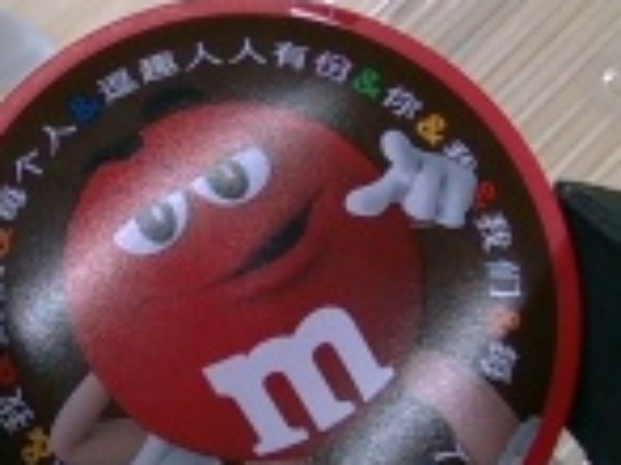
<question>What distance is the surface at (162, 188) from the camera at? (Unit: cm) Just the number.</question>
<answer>8.1</answer>
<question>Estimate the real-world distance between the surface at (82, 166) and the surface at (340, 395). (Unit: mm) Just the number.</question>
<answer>31</answer>
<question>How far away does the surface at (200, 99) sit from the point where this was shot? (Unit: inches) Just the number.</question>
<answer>3.3</answer>
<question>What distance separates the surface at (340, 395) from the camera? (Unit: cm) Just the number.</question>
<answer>8.0</answer>
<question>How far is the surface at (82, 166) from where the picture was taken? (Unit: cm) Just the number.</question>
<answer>8.2</answer>
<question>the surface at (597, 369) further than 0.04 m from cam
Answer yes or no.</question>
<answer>Yes</answer>
